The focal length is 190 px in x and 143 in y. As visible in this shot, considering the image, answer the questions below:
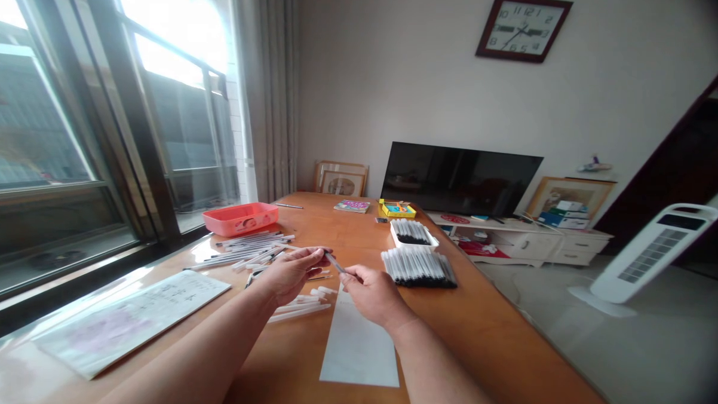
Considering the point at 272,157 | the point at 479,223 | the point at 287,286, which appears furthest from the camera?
the point at 479,223

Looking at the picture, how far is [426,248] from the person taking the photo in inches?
20.95

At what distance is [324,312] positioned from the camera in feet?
1.112

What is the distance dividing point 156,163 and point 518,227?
266.9cm

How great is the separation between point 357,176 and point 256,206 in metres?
1.186

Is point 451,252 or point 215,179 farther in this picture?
point 215,179

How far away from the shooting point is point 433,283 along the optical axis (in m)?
0.425

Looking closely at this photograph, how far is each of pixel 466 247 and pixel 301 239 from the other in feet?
6.483

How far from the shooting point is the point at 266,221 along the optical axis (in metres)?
0.682

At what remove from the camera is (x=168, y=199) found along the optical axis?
0.841 metres

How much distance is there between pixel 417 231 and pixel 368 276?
39.2cm

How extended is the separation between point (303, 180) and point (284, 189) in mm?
377

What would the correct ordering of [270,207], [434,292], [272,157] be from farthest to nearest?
[272,157] → [270,207] → [434,292]

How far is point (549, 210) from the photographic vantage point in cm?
203.9

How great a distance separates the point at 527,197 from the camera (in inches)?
78.11

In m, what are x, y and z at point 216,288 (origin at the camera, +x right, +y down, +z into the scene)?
(-0.286, 0.230, 0.381)

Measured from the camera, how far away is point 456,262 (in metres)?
0.556

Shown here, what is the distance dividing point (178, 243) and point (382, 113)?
2.205m

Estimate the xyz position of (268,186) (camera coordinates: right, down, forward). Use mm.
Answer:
(-600, -138, 1273)

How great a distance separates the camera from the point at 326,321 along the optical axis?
32.2 centimetres

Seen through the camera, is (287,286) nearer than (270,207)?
Yes

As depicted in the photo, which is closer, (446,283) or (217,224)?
(446,283)

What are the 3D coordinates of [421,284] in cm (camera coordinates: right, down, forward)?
(14.4, 25.3, 43.2)
